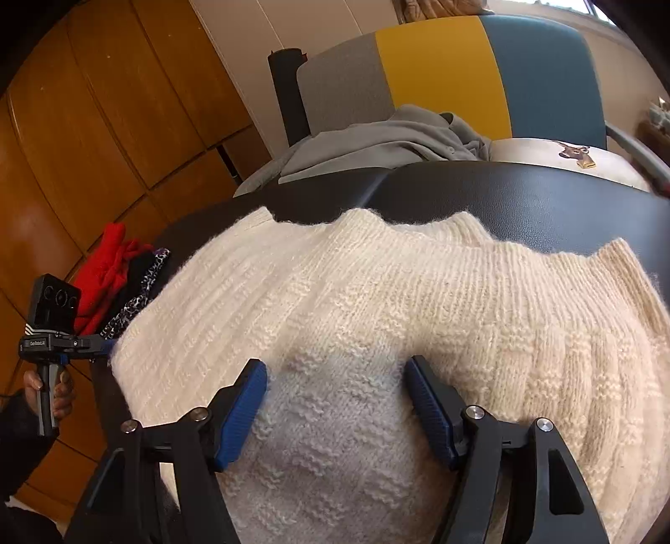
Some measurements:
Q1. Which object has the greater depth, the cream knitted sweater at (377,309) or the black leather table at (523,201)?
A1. black leather table

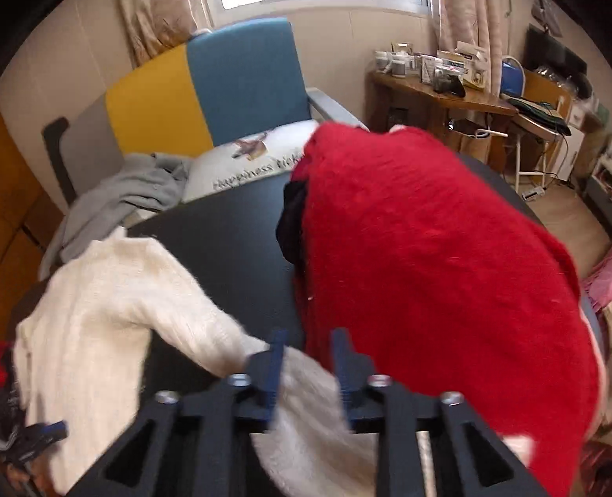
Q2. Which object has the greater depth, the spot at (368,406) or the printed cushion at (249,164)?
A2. printed cushion at (249,164)

